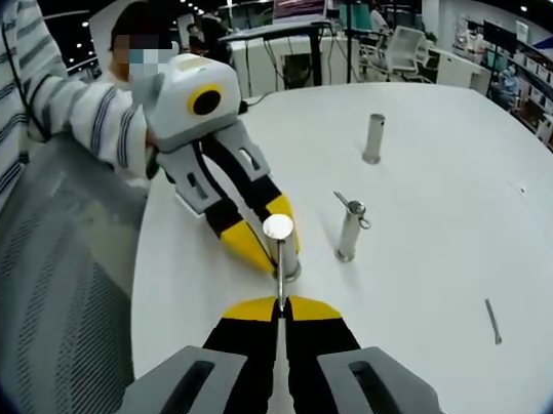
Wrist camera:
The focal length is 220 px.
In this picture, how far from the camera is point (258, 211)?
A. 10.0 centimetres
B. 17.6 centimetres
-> B
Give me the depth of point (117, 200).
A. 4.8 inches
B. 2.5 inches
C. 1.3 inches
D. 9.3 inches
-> D
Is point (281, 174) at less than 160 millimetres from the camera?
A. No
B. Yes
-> A
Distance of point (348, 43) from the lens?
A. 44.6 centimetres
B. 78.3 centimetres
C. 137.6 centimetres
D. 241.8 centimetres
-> C
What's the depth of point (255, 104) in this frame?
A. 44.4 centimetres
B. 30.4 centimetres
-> A
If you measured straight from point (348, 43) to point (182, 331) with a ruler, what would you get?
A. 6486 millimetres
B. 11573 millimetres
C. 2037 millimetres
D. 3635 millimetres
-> C
